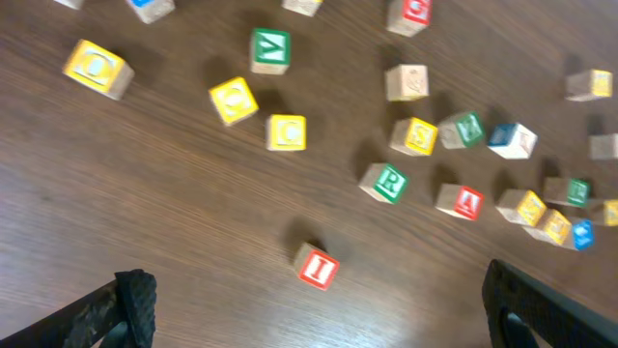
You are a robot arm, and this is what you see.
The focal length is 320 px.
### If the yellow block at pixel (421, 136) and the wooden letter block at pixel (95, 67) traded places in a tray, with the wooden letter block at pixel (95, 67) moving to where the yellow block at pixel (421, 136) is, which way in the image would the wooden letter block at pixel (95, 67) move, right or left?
right

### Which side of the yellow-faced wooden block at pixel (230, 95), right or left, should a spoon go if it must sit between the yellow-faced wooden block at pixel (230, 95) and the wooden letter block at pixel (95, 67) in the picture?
left

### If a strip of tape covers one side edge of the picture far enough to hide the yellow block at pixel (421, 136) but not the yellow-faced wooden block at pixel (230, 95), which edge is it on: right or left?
right

